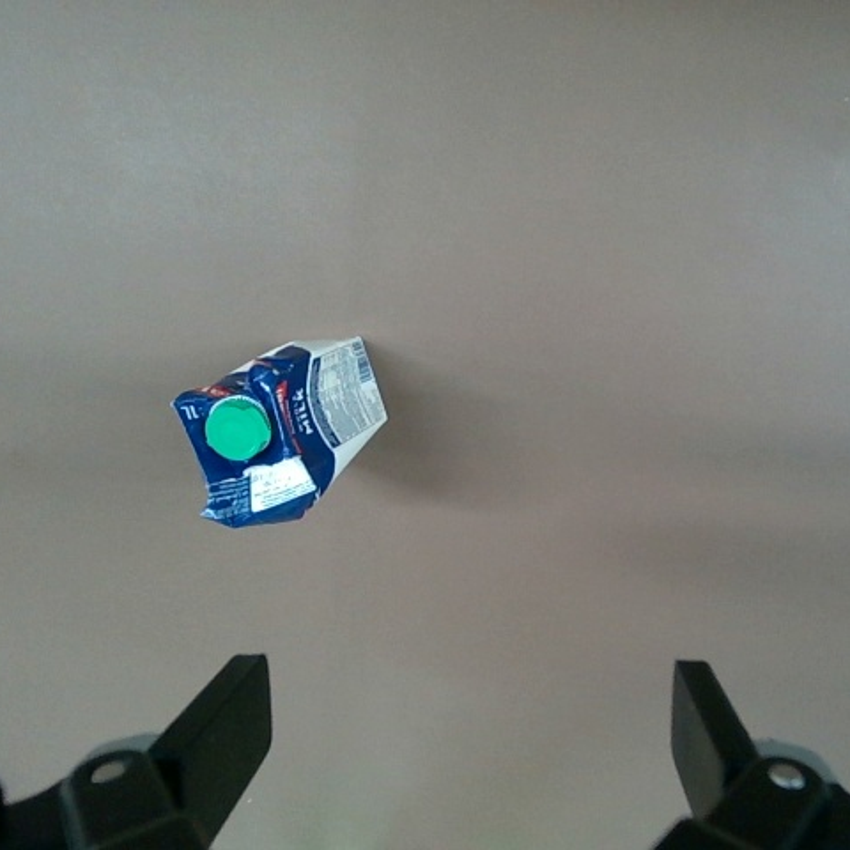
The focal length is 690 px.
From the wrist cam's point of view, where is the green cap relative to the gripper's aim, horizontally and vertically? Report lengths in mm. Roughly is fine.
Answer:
135 millimetres left / 36 millimetres up
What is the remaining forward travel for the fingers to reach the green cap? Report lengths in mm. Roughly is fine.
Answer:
197 millimetres
